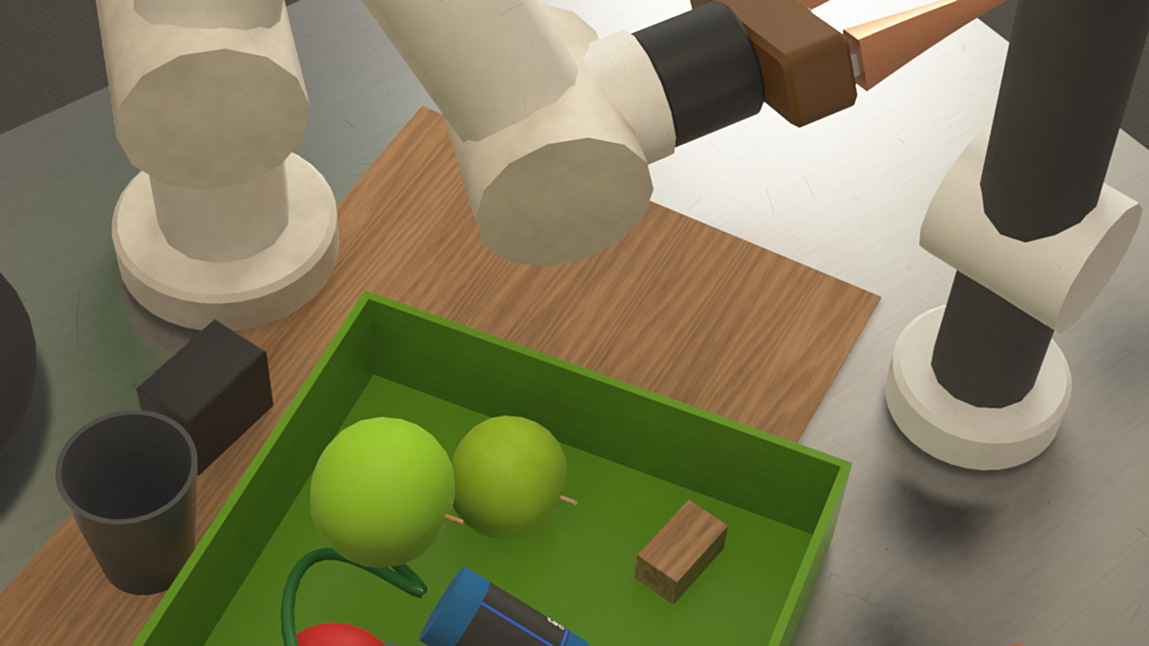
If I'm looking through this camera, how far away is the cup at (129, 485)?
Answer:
The distance between the camera and the cup at (129, 485) comes out to 1.08 meters.
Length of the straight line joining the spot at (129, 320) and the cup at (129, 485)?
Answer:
A string stretched from the spot at (129, 320) to the cup at (129, 485) would measure 0.16 meters.
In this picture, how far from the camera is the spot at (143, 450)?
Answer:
The spot at (143, 450) lies at roughly 1.06 meters from the camera.
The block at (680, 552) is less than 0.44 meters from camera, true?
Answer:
No.
